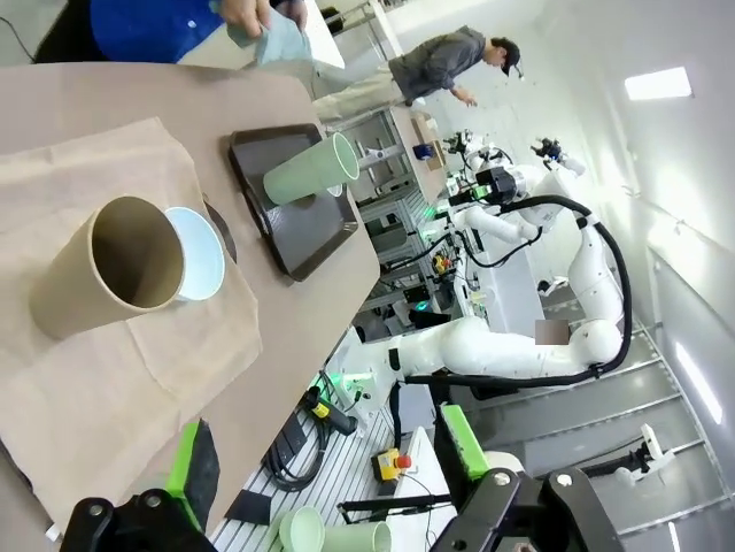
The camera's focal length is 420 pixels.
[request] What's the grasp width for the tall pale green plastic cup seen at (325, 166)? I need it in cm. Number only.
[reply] 7.4
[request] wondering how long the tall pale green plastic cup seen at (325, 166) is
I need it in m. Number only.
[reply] 0.175
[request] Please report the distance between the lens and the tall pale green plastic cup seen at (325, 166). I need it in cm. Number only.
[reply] 67.0
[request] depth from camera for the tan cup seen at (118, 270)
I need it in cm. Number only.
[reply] 33.0
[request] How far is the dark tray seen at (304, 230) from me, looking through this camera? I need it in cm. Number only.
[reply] 83.1
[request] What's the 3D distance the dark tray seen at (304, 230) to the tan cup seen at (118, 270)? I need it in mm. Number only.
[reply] 521
